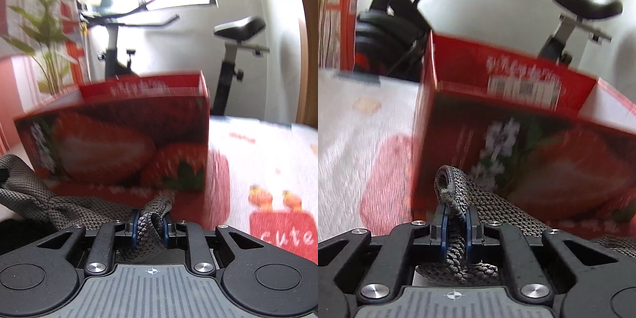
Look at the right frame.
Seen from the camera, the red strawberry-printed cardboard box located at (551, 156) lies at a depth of 237 mm.
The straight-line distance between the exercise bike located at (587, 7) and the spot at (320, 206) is 876 mm.
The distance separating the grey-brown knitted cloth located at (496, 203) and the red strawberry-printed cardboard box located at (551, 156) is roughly 106 mm.
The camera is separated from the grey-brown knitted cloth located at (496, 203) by 151 mm.
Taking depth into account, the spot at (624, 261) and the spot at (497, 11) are 1133 mm apart.
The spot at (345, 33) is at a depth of 607 mm.
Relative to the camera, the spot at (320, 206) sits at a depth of 218 mm.
